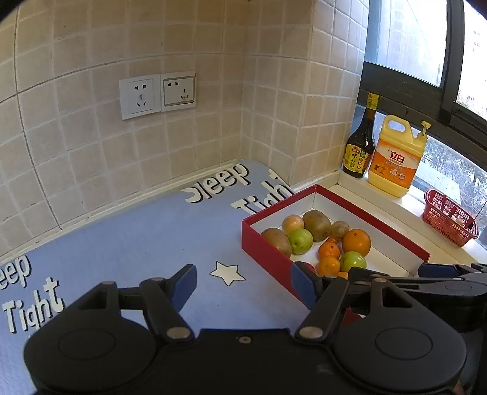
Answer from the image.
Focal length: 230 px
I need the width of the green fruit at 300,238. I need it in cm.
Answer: Roughly 4.2 centimetres.
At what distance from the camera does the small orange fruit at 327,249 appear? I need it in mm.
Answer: Roughly 381 millimetres.
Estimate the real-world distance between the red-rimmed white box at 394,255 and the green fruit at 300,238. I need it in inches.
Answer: Roughly 8.4 inches.
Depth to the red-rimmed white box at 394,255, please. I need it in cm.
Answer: Roughly 38.6 centimetres.
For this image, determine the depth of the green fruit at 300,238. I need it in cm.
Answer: Roughly 39.2 centimetres.
